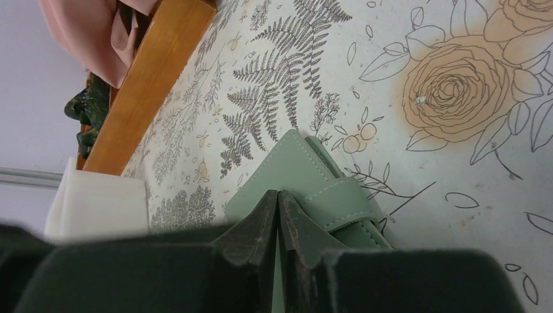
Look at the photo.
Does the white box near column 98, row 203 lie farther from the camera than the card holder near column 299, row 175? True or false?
True.

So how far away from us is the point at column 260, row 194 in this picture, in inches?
Roughly 6.5 inches from the viewpoint.

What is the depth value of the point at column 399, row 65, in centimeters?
Approximately 13.4 centimeters.

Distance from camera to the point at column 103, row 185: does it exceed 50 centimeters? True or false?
False.

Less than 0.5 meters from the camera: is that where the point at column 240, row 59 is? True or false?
True.

